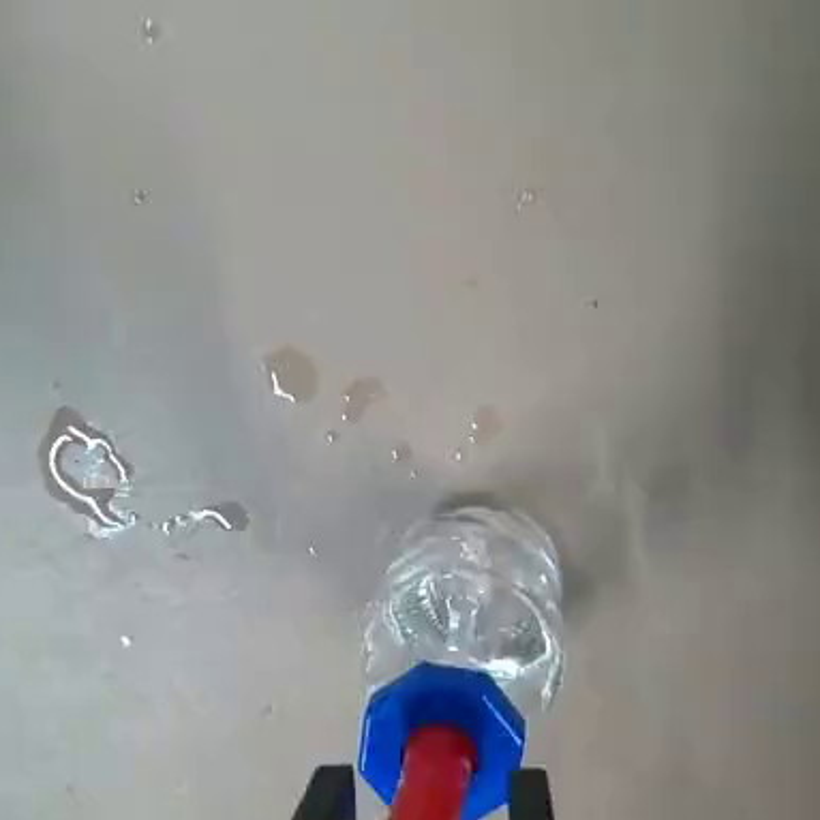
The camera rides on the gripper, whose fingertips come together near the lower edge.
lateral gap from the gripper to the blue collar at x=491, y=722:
11 millimeters right
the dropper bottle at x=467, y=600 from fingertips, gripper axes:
5 millimeters right; 27 millimeters up; 59 millimeters forward
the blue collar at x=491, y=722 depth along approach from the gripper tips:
19 millimeters
